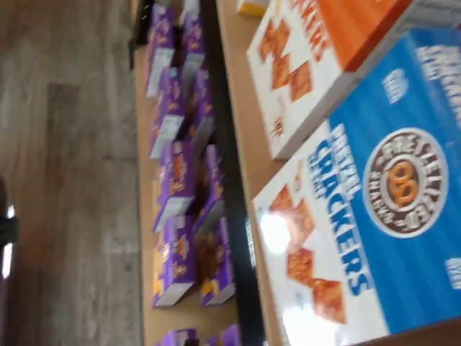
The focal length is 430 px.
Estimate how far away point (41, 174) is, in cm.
111.1
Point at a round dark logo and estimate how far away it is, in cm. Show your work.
Position in the image: (405, 176)
Edge pixels: (405, 128), (405, 237)
Apparent size = 237 - 128 = 109 px
Physical size ≈ 5.7 cm
Distance from the camera = focal length · physical size / apparent size = 430 · 5.7 / 109 = 22.5 cm
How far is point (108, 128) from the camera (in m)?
1.237
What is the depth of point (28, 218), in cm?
105.0
